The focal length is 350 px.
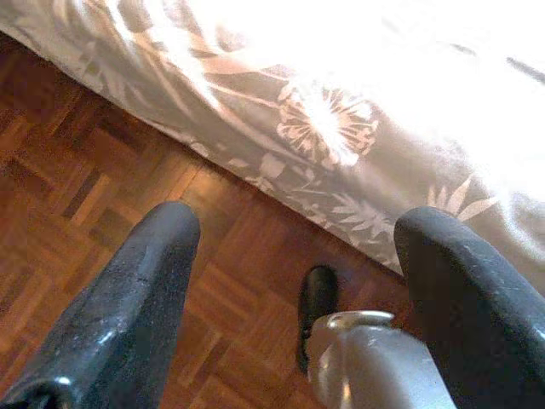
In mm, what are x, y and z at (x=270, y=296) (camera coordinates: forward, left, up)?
(670, 6, -183)

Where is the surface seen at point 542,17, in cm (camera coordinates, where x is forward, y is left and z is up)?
(23.2, -18.4, 12.6)

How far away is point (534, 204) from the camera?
22.6 centimetres

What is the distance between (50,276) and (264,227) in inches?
18.02

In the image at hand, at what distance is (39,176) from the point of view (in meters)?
0.732

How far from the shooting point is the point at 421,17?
0.241 metres

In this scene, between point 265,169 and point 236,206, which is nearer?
point 265,169

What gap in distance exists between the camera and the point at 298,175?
327mm

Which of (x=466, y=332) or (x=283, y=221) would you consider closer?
(x=466, y=332)

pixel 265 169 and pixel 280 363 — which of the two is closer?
pixel 265 169

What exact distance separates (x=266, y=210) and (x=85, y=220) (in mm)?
379

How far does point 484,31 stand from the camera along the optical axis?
0.770 feet

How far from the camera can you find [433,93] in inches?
9.22

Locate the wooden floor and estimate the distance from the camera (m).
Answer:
(69, 170), 0.725 m

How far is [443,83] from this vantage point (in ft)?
0.767

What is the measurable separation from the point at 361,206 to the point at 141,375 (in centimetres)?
27.0

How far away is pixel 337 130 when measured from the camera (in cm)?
25.8

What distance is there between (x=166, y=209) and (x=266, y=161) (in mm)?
252
